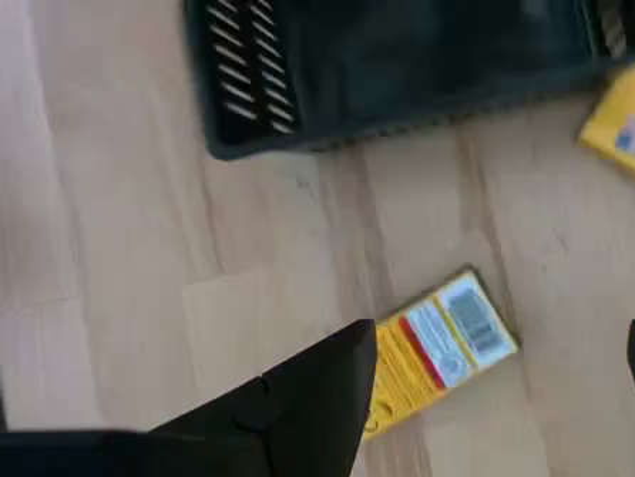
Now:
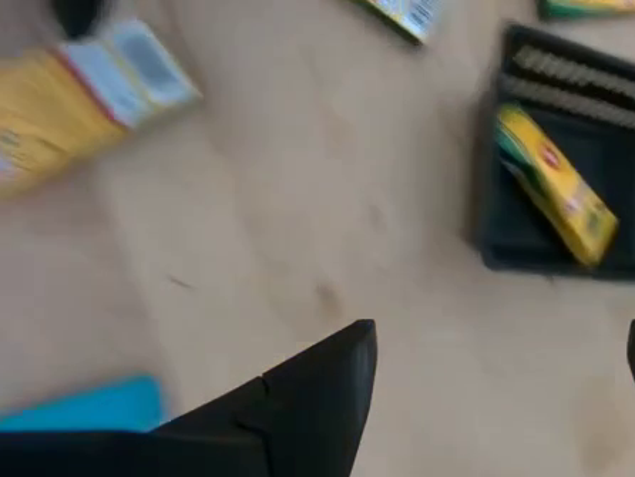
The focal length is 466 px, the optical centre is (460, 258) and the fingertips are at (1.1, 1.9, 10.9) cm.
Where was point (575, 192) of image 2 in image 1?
out of view
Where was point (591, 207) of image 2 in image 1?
out of view
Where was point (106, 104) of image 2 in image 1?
[435, 369]
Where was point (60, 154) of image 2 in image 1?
[397, 415]
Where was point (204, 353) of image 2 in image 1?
out of view
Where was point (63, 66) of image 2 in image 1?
[404, 333]
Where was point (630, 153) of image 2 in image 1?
out of view
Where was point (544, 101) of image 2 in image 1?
out of view
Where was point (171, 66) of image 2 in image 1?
[494, 321]
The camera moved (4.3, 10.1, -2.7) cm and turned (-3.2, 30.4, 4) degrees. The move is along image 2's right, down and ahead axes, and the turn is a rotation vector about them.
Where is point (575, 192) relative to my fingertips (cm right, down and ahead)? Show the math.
Match in image 1: out of view, so can't triangulate
Depth by eye ~ 25.7 cm
Right of the camera = (x - centre x) * depth / focal length = (575 - 460) * 25.7 / 466 = 6.3 cm
Down from the camera = (y - centre y) * depth / focal length = (192 - 258) * 25.7 / 466 = -3.6 cm
Offset = (right, down, depth) - fingertips = (6.3, -3.6, 25.7) - (1.1, 1.9, 10.9) = (5.2, -5.5, 14.8) cm
Is that point where the fingertips would close? no
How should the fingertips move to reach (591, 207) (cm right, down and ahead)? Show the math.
Match in image 1: out of view, so can't triangulate
Depth by eye ~ 26.5 cm
Right of the camera = (x - centre x) * depth / focal length = (591 - 460) * 26.5 / 466 = 7.4 cm
Down from the camera = (y - centre y) * depth / focal length = (207 - 258) * 26.5 / 466 = -2.9 cm
Offset = (right, down, depth) - fingertips = (7.4, -2.9, 26.5) - (1.1, 1.9, 10.9) = (6.3, -4.8, 15.6) cm
Is that point where the fingertips would close? no
